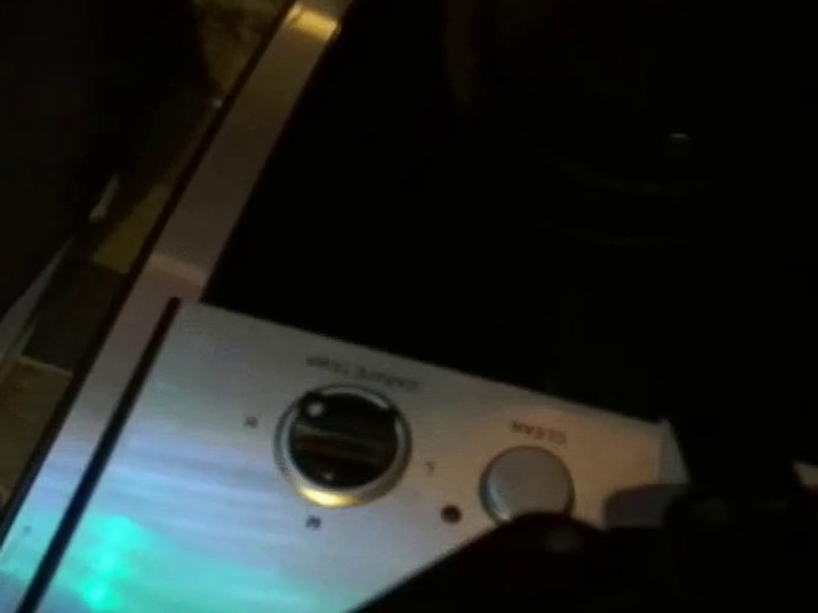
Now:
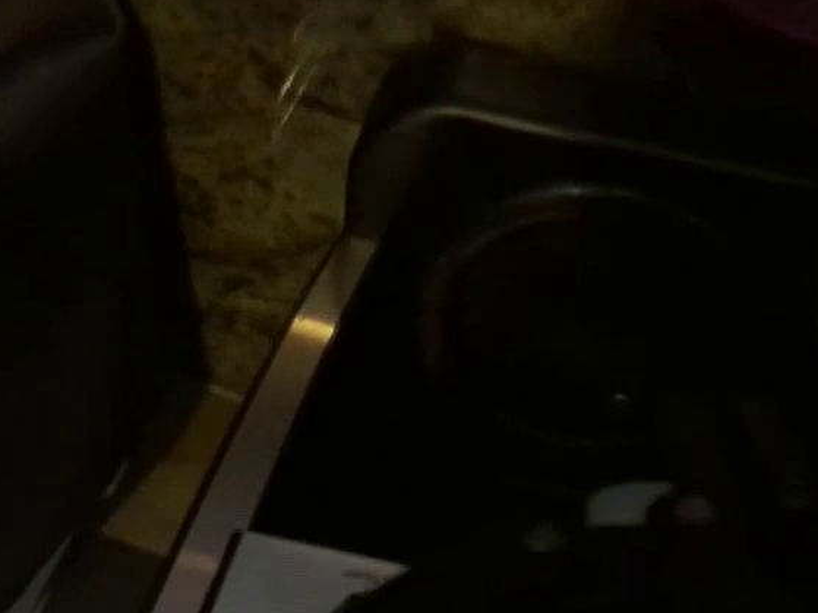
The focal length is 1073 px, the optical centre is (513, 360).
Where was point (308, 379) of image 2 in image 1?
[298, 92]
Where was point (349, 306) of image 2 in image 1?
[355, 3]
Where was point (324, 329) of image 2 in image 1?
[323, 29]
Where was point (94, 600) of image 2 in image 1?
[84, 335]
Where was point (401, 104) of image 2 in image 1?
out of view
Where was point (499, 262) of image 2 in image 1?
out of view
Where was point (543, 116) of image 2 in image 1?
out of view
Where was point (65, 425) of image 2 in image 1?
[37, 138]
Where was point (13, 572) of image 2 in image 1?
out of view
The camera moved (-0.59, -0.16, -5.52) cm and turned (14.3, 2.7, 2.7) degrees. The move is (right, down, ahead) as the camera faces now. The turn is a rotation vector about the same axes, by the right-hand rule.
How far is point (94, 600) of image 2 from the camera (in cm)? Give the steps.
In image 1: (84, 335)
Lens distortion: small
Without the rotation = (84, 335) rotated by (-14.3, -2.7, -2.7) degrees = (16, 632)
Disparity in x = 16 - 94 = -78 px
Pixels from centre = 16 - 513 = -497 px
Depth = (focal length * move right - pixels from centre * move ahead) / disparity = (1073 * (-0.59) - (-497) * (-5.52)) / (-78) = (-633.07 - 2743.44) / (-78) = -3376.51 / (-78) = 43.3 cm
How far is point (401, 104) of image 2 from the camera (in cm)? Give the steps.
In image 1: out of view, so can't triangulate
Estimated depth: about 37.9 cm
